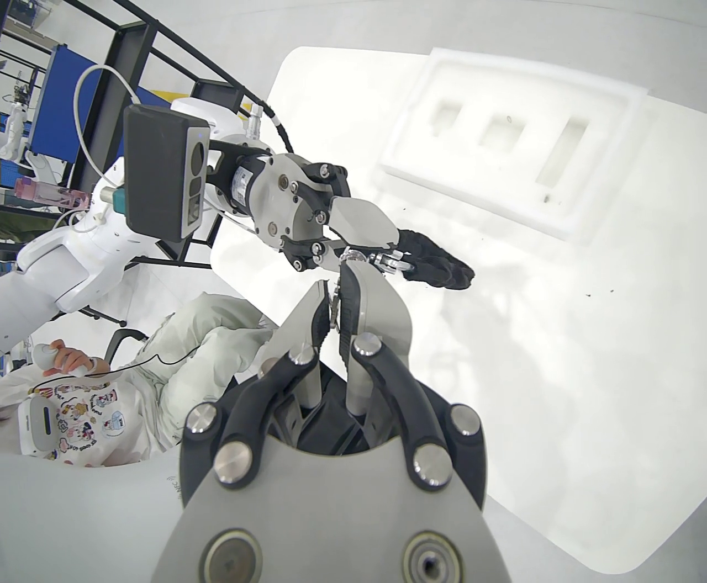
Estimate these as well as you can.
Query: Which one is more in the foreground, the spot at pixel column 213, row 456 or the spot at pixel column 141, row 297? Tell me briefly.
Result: The spot at pixel column 213, row 456 is closer to the camera.
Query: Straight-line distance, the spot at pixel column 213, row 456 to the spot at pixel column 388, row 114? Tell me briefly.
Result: The distance is about 55.6 centimetres.
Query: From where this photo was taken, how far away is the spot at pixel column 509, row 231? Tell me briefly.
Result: Estimated at 38.1 centimetres.
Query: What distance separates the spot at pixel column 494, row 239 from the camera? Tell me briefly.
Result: Depth: 39.1 centimetres.
